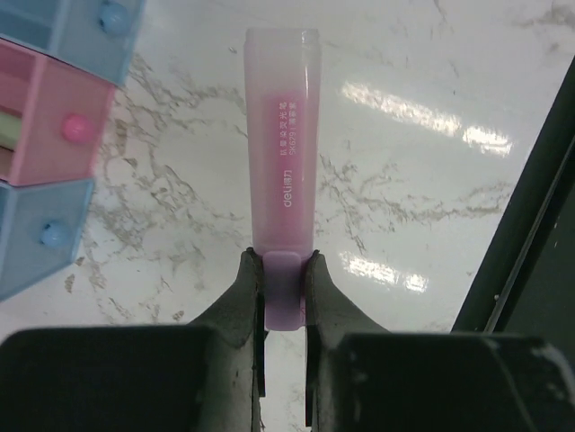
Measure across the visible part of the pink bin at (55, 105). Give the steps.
Physical span: about 7.6 cm
Opposite edges: (57, 60), (57, 181)
Span in the image = 181 - 60 = 121 px
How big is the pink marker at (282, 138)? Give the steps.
Physical span: about 10.5 cm
Opposite edges: (282, 29), (282, 329)
Span in the image = 329 - 29 = 300 px
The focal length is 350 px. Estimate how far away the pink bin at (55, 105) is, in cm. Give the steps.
Depth = focal length * physical span / span in the image = 350 * 7.6 / 121 = 22.0 cm
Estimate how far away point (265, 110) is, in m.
0.116
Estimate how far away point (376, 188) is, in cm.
27.1
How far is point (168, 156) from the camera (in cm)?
26.8
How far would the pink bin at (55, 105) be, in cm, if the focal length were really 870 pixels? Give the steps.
Depth = focal length * physical span / span in the image = 870 * 7.6 / 121 = 54.6 cm
